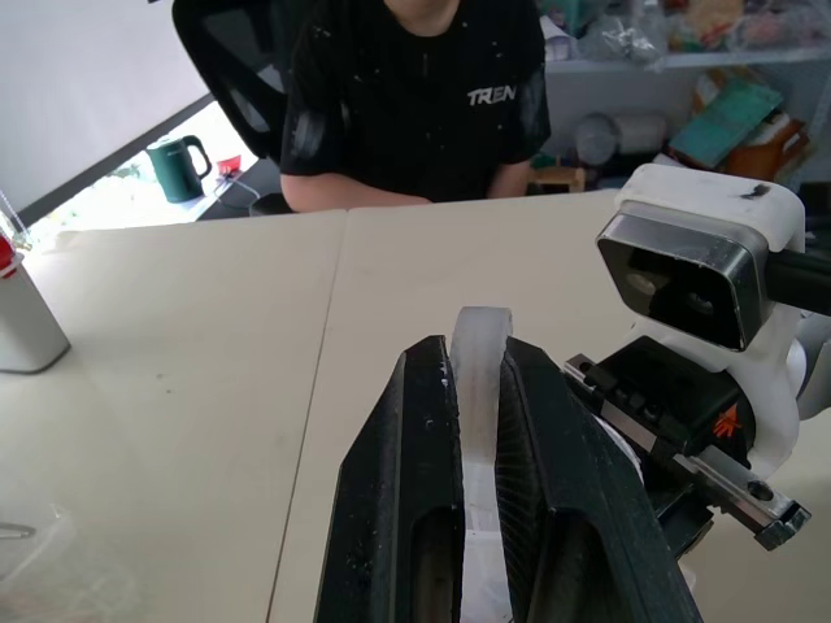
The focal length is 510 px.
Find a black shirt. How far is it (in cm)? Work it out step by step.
Pixel: (416, 97)
Endpoints: (290, 100), (544, 100)
Span in pixels = 544 - 290 = 254 px
Physical span: about 41.8 cm
Depth = focal length * physical span / span in pixels = 510 * 41.8 / 254 = 83.9 cm
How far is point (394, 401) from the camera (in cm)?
7.8
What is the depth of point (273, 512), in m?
0.310
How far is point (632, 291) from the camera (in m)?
0.158
